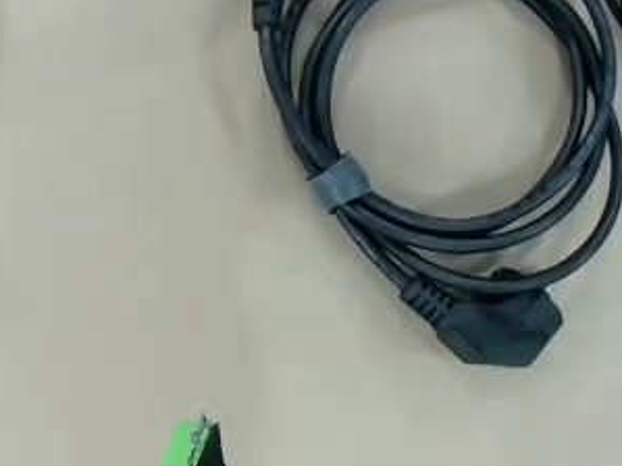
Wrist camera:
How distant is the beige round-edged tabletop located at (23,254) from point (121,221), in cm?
4
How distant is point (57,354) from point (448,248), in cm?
16
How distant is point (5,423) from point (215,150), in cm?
14
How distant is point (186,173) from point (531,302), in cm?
15
